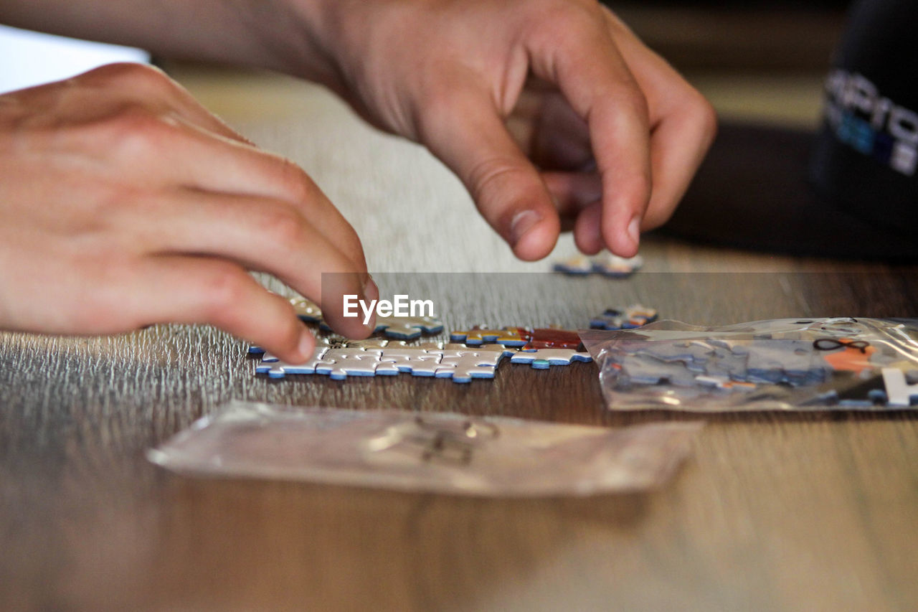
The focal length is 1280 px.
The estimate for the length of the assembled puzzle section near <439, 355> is 0.111m.
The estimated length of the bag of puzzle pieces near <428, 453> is 0.121m.
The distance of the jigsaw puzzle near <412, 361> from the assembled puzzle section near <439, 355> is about 0.008m.
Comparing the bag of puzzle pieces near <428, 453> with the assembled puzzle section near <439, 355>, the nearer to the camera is the bag of puzzle pieces.
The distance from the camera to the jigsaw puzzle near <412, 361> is 0.341m.
